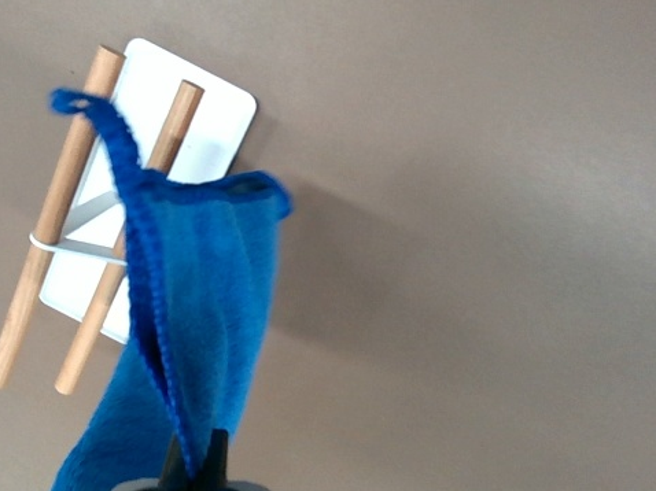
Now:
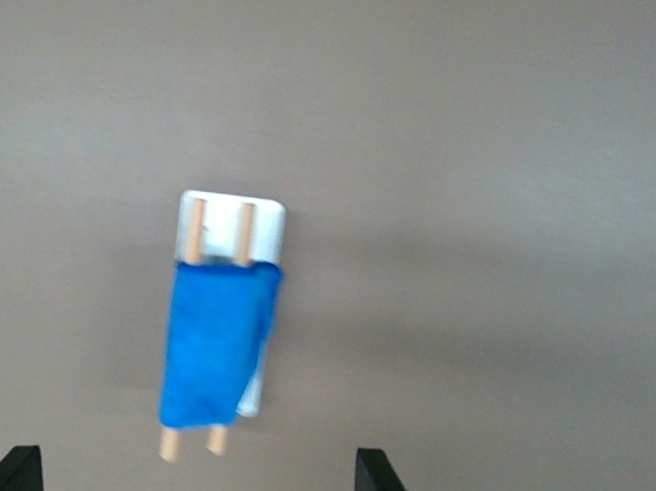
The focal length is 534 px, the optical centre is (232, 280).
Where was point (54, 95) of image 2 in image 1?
out of view
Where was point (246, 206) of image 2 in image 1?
[190, 88]
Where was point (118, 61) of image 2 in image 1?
out of view
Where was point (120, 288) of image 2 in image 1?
[15, 139]
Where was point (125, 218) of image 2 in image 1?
[44, 45]
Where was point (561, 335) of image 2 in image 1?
[535, 389]
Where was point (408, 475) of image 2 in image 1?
[293, 472]
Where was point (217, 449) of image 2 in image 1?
[65, 388]
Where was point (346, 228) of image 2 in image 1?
[331, 165]
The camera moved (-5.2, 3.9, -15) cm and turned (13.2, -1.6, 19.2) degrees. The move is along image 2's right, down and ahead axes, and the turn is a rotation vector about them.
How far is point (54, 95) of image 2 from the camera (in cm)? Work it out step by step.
Same point in image 1: out of view, so can't triangulate
Depth by eye ≈ 58.1 cm
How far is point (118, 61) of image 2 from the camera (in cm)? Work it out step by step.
Same point in image 1: out of view, so can't triangulate
Depth by eye ≈ 56.9 cm
